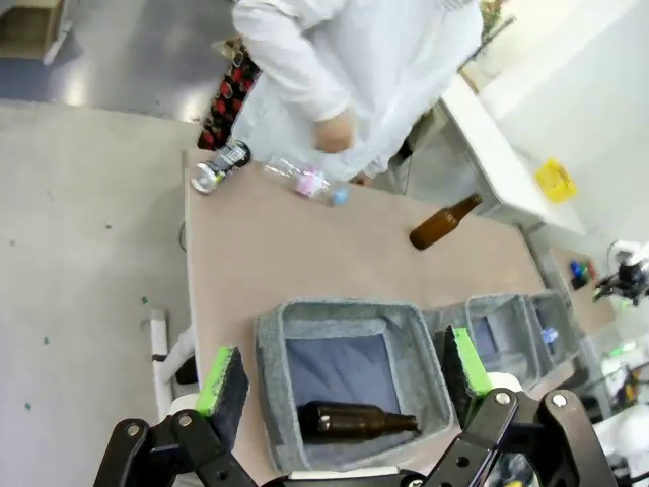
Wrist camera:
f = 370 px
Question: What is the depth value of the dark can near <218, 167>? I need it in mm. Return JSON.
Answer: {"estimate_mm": 555}

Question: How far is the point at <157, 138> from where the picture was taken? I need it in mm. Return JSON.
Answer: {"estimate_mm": 1648}

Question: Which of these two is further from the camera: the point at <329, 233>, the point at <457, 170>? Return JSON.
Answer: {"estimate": "point at <457, 170>"}

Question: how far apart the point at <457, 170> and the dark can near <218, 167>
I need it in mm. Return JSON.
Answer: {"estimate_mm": 2077}

